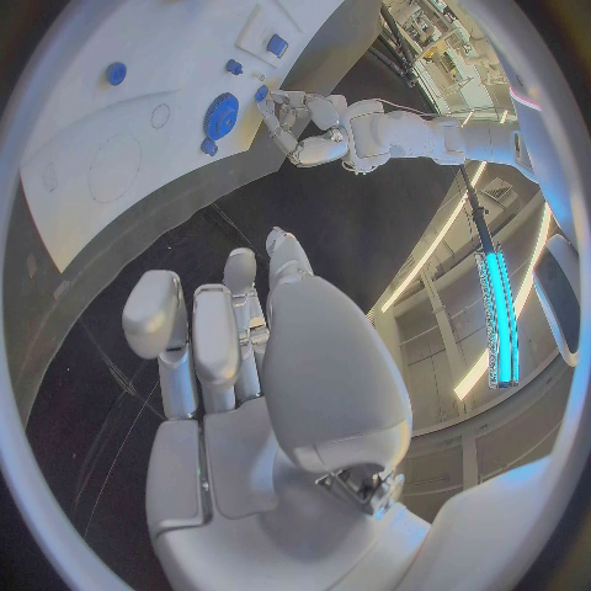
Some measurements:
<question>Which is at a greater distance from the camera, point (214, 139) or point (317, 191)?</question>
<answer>Point (317, 191)</answer>
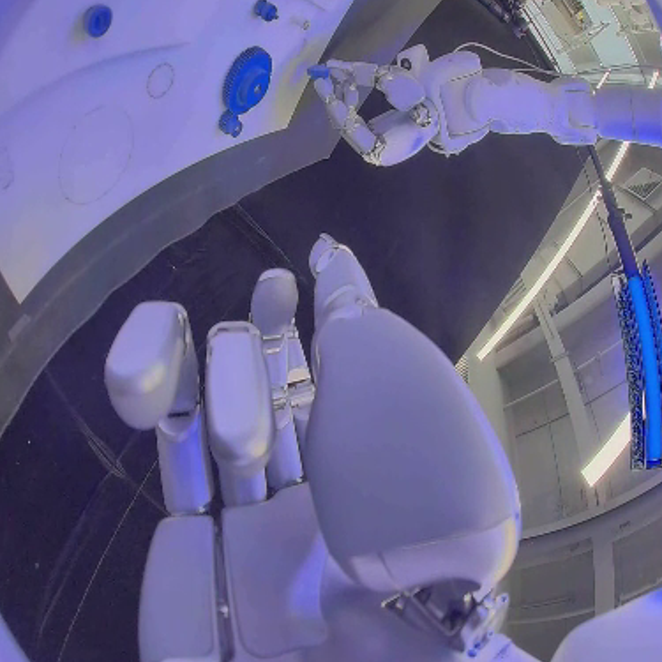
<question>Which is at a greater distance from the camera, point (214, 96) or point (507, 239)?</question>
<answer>Point (507, 239)</answer>
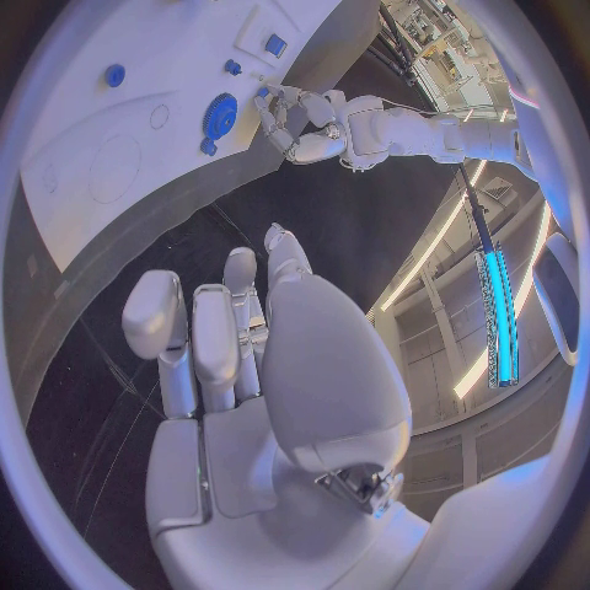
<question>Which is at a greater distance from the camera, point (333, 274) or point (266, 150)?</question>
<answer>Point (333, 274)</answer>
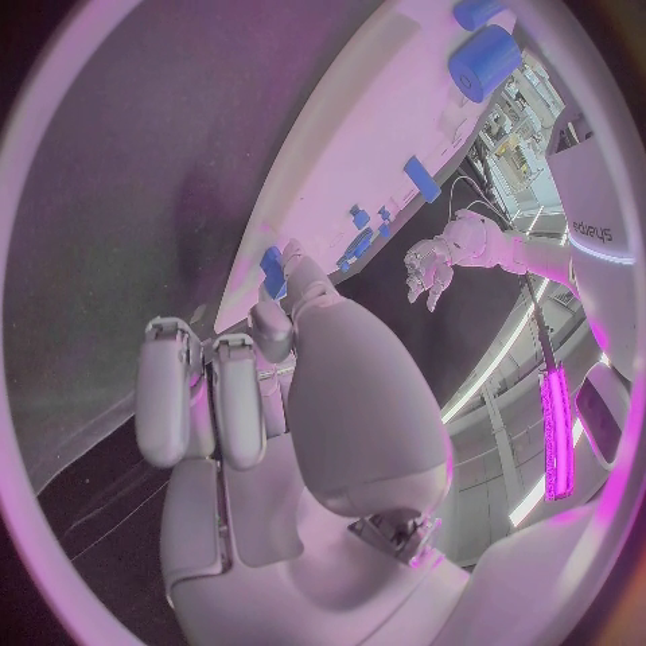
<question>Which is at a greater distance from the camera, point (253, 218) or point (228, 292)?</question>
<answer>Point (228, 292)</answer>
